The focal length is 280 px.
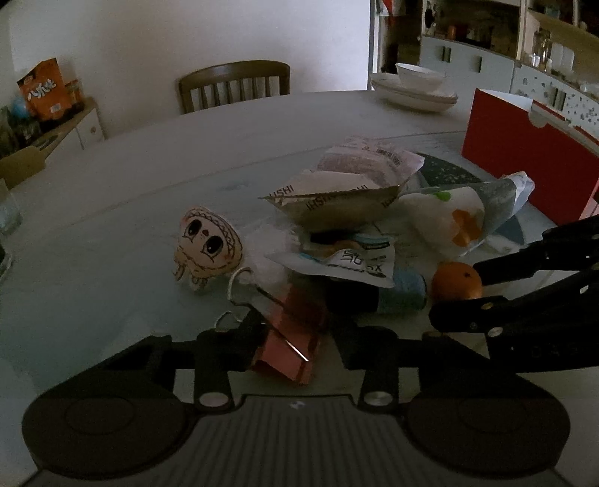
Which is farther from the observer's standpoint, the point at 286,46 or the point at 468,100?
the point at 468,100

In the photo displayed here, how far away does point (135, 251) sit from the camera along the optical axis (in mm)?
227

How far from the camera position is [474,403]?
5.0 cm

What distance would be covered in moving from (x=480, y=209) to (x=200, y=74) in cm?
112.8

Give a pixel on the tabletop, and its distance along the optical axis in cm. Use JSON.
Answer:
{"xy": [168, 157], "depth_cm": 36.4}

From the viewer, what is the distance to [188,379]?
14.6cm

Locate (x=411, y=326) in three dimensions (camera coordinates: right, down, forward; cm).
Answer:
(7.6, 5.0, 17.0)

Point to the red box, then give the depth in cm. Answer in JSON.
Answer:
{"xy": [524, 153], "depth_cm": 25.8}

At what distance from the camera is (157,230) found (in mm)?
248

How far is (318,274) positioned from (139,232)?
203 millimetres

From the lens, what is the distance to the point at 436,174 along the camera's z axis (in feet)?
1.031

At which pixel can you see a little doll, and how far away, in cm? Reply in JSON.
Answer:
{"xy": [208, 245], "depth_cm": 17.2}

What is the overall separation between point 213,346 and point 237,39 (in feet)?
4.082

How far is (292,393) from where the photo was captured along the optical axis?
14.1 centimetres

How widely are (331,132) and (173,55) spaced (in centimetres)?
93.6

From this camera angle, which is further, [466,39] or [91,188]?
[466,39]

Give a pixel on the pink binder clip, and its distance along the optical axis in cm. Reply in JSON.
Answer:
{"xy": [290, 346], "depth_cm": 13.9}

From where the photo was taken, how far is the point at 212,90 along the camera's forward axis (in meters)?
1.005

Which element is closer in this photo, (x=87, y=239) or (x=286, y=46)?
(x=87, y=239)

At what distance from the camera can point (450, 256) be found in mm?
202

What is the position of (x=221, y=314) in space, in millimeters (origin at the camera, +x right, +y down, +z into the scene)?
(-51, 43, 182)
